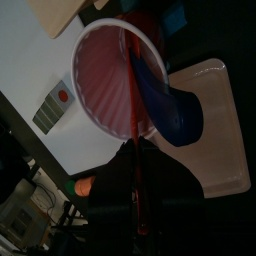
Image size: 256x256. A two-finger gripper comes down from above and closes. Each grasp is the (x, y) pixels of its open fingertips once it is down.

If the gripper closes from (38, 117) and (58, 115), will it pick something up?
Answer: No

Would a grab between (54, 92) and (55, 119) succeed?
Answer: No

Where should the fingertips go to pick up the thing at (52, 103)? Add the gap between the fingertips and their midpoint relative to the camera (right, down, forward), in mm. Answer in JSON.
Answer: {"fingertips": [[44, 93], [66, 119]], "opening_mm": 60, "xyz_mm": [-161, -35, 341]}

